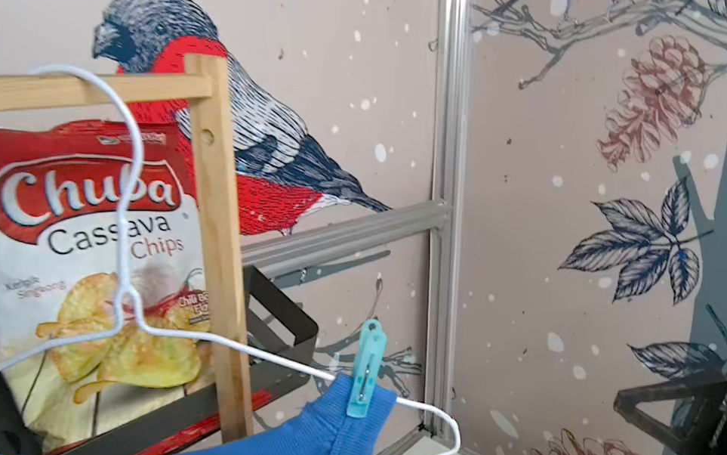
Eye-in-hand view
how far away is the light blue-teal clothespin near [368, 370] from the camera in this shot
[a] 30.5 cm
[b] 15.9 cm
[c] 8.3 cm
a
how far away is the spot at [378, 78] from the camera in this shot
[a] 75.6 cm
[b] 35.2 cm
a
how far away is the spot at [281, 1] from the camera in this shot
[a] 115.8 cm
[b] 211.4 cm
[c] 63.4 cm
c
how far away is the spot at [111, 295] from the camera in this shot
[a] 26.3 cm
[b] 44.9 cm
b
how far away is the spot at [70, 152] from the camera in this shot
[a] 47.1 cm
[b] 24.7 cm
a
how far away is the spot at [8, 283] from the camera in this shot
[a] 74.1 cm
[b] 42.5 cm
b
